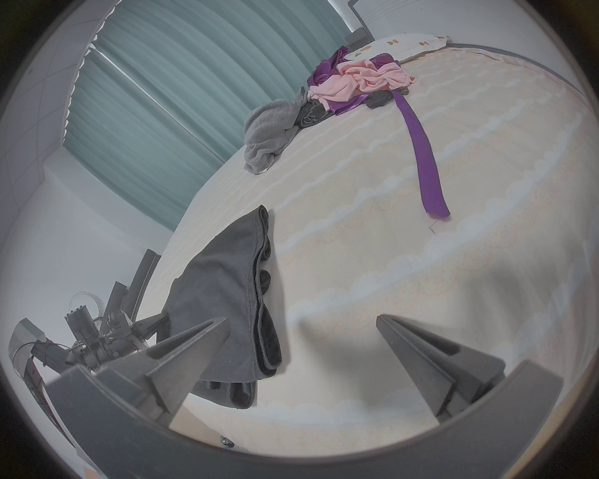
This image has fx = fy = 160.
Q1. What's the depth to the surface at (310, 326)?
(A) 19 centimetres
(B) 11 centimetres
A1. (B)

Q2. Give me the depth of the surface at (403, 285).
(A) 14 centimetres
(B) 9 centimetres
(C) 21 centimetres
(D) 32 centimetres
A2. (B)

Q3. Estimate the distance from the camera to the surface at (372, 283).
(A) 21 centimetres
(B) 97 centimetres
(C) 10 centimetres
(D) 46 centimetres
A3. (C)

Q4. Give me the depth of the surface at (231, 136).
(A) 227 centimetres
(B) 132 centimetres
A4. (B)

